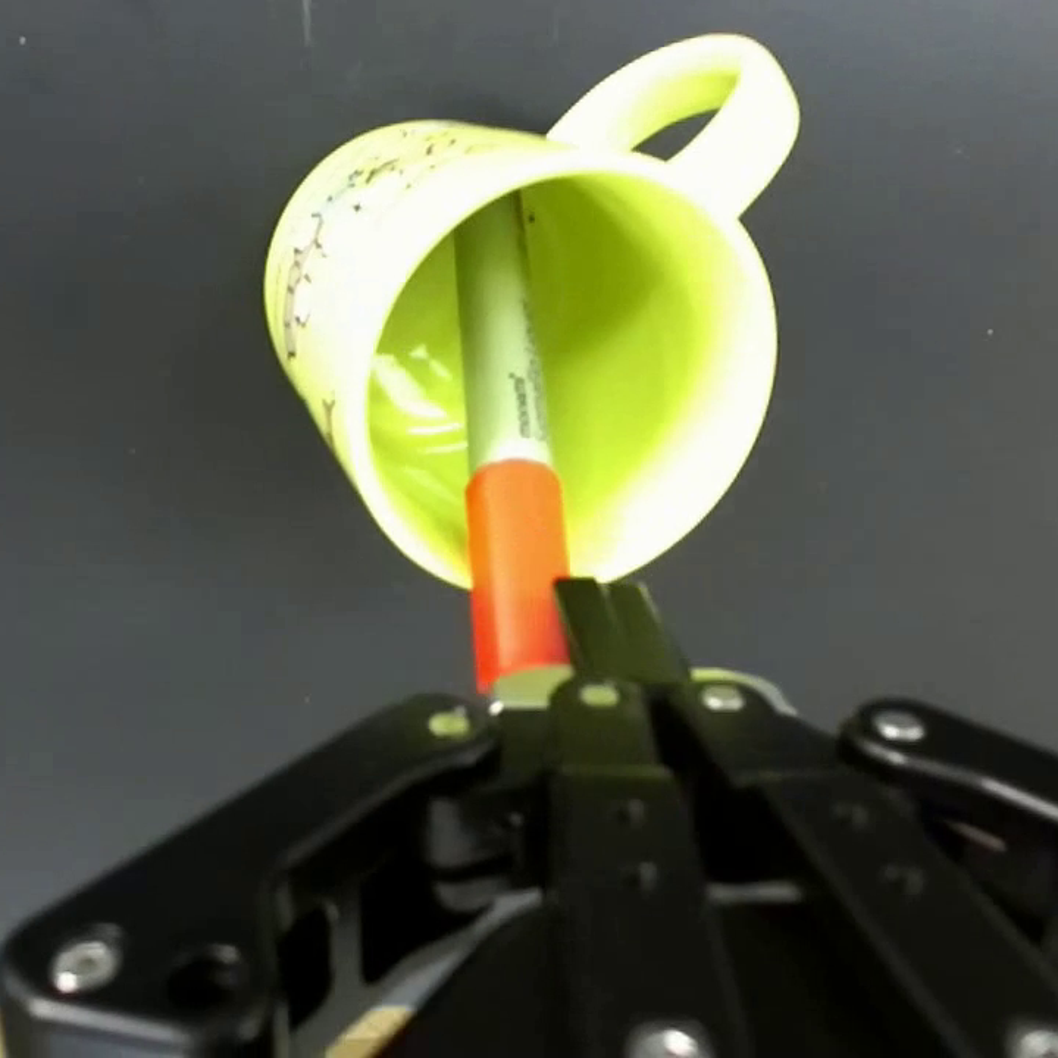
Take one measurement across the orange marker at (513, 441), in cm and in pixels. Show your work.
Physical size ≈ 1.5 cm
Edge pixels: (468, 444), (548, 440)
Apparent size = √((548 - 468)² + (444 - 440)²) = 80 px
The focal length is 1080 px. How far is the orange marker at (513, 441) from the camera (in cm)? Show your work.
Distance = focal length × physical size / apparent size = 1080 × 1.5 / 80 = 20.2 cm
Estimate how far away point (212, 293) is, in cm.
26.6
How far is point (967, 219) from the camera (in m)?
0.321
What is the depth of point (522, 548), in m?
0.180
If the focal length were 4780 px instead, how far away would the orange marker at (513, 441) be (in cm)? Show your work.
Distance = focal length × physical size / apparent size = 4780 × 1.5 / 80 = 89.6 cm
